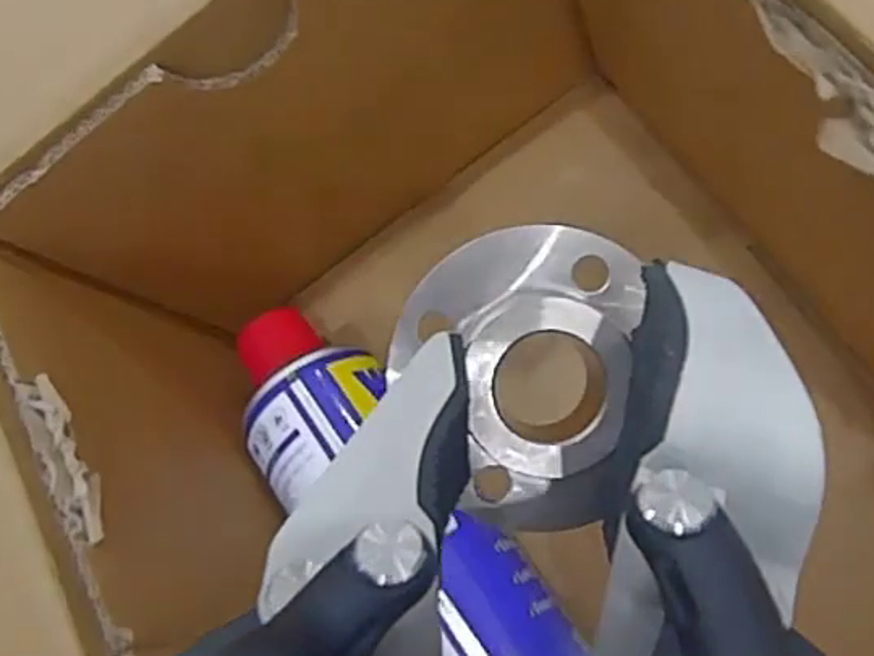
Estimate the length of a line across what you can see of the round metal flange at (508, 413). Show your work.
Real size: about 4.9 cm
Edge pixels: (498, 526), (525, 227)
Size in the image = sqrt((525 - 498)^2 + (526 - 227)^2) = 300 px
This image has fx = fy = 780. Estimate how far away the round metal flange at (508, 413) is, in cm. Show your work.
Depth = focal length * real size / size in the image = 780 * 4.9 / 300 = 12.7 cm
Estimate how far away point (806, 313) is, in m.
0.305
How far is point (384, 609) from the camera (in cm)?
8.2
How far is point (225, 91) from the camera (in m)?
0.257
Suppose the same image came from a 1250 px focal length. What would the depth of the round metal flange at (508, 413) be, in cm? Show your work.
Depth = focal length * real size / size in the image = 1250 * 4.9 / 300 = 20.4 cm
